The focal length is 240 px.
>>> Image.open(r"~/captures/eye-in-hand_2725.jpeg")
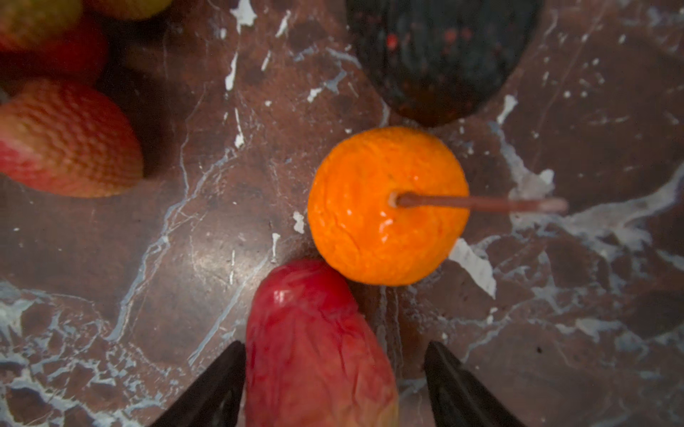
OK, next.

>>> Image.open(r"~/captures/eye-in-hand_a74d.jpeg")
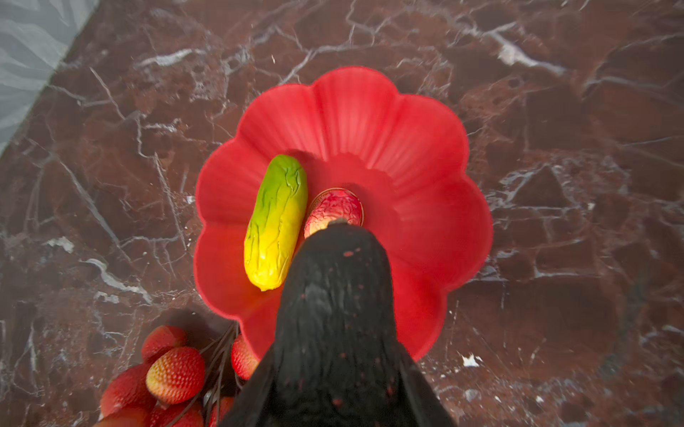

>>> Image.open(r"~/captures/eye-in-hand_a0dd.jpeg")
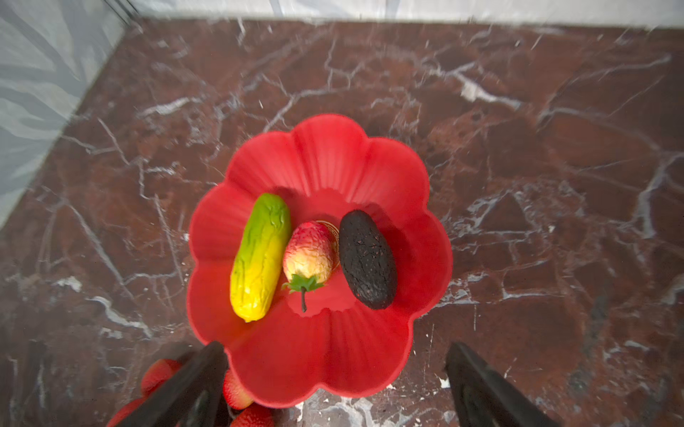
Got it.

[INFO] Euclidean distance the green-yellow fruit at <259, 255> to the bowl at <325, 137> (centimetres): 13.6
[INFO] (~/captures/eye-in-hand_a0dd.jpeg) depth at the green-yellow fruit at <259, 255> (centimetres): 23.6
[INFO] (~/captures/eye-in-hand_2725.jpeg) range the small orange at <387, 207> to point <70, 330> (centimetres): 16.3
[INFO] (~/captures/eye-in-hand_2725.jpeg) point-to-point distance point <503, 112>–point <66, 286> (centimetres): 20.6
